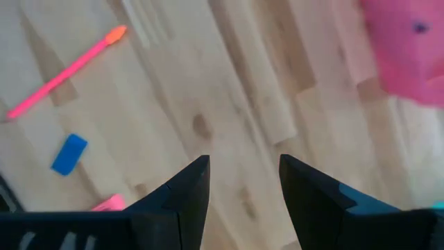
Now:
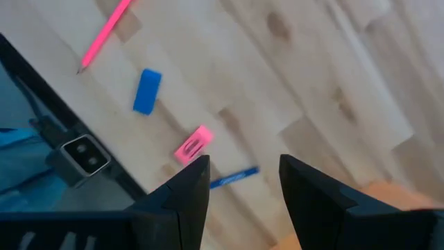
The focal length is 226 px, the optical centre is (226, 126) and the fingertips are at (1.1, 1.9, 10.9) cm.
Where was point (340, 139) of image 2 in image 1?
[240, 231]
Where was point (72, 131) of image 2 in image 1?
out of view
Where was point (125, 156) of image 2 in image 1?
[34, 207]
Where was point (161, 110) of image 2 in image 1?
[81, 173]
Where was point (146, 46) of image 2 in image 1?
[78, 115]
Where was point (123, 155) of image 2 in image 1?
[32, 206]
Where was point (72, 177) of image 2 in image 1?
out of view
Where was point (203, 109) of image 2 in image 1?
[121, 180]
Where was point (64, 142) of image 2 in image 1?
out of view
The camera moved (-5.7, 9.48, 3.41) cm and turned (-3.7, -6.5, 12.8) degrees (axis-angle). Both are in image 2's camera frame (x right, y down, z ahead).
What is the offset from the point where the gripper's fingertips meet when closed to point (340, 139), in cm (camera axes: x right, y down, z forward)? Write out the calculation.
In image 1: (240, 231)
Lens distortion: small
With the camera's turn undone = (240, 231) rotated by (3.7, 6.5, -12.8) degrees = (286, 207)
Disparity in y = 207 - 139 = 68 px
Pixels from centre = 207 - 126 = 81 px
Depth = (focal length · move down - pixels from centre · move ahead) / disparity = (226 · 9.48 - 81 · 3.41) / 68 = (2142.48 - 276.21) / 68 = 1866.27 / 68 = 27.4 cm
Right of the camera ≈ 14.0 cm
Down from the camera ≈ 1.7 cm
From the fingertips = (right, down, depth) - fingertips = (14.0, 1.7, 27.4) - (1.1, 1.9, 10.9) = (12.9, -0.2, 16.5) cm
Between the fingers? no
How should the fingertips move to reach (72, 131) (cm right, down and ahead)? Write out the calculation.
In image 1: out of view, so can't triangulate
Depth ≈ 26.3 cm
Right of the camera ≈ -18.1 cm
Down from the camera ≈ 0.6 cm
From the fingertips = (right, down, depth) - fingertips = (-18.1, 0.6, 26.3) - (1.1, 1.9, 10.9) = (-19.2, -1.3, 15.4) cm
Between the fingers? no
